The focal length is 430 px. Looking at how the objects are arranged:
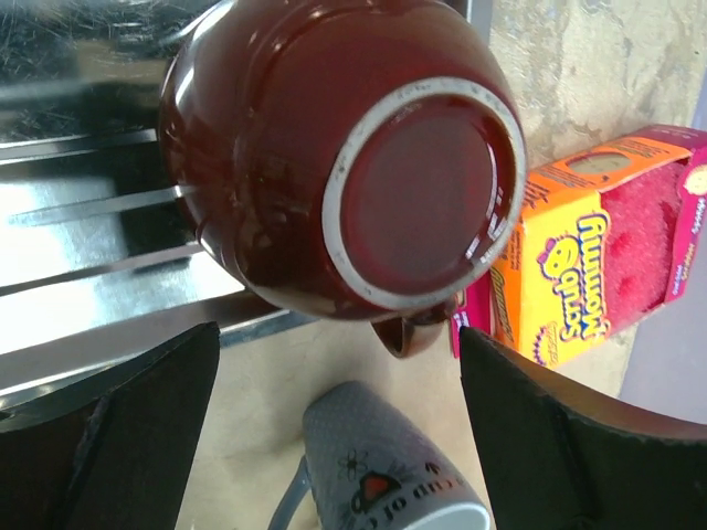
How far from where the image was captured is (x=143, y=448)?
97mm

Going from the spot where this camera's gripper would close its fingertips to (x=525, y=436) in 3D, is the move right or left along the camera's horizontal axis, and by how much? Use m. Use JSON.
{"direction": "right", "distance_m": 0.043}

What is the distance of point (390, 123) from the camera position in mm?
88

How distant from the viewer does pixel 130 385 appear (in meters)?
0.093

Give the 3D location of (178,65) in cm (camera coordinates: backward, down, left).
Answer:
(-13.4, -6.4, 5.7)

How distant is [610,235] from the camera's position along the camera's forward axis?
21.5 centimetres

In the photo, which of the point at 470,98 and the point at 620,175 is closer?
the point at 470,98

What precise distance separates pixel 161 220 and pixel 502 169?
119mm

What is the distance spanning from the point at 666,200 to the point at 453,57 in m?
0.192

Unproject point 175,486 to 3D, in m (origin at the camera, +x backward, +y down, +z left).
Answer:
(-0.114, 0.058, 0.050)

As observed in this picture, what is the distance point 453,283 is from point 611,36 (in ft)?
0.597

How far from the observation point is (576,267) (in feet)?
0.691

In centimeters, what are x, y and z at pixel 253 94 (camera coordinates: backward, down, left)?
(-9.6, -3.9, 2.4)

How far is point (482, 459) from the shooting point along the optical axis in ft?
0.404

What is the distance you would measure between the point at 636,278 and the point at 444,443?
165 mm

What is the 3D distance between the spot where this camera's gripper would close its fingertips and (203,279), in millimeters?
63

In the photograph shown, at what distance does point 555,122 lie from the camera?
0.218m

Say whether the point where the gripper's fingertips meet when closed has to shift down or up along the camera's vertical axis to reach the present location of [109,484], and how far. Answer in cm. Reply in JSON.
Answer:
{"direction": "down", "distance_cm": 1.8}

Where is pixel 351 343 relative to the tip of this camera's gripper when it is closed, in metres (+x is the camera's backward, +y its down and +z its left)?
(-0.077, 0.015, -0.004)

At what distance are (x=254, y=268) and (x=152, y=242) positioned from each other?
0.221ft

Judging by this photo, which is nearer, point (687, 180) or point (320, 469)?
point (320, 469)

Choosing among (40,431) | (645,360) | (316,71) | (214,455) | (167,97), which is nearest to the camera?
(40,431)

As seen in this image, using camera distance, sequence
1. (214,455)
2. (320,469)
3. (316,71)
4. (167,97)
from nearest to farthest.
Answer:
1. (316,71)
2. (167,97)
3. (320,469)
4. (214,455)

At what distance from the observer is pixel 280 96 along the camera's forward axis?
92 millimetres

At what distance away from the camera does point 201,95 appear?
11.4 cm

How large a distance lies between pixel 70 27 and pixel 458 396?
0.889 feet

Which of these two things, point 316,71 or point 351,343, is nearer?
point 316,71
